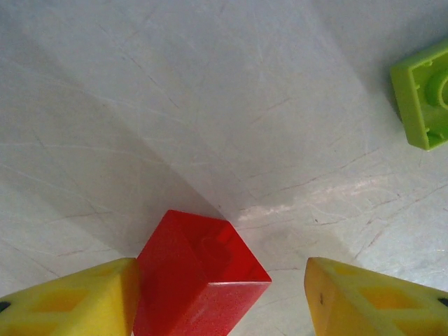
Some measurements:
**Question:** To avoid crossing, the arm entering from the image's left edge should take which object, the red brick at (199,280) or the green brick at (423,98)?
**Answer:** the red brick

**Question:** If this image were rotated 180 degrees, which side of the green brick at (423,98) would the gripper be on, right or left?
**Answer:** right

